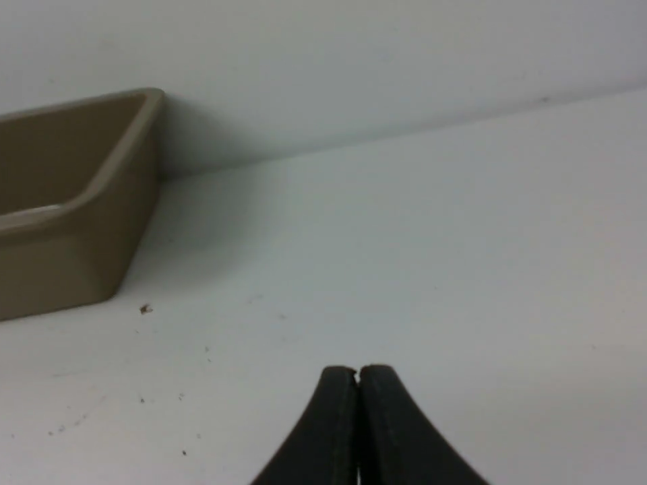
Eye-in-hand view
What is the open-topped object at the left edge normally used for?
Holding or storing items
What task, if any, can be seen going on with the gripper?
None clear; the gripper isn't visibly holding anything
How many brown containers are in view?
One
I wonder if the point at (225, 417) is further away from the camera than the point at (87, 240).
No
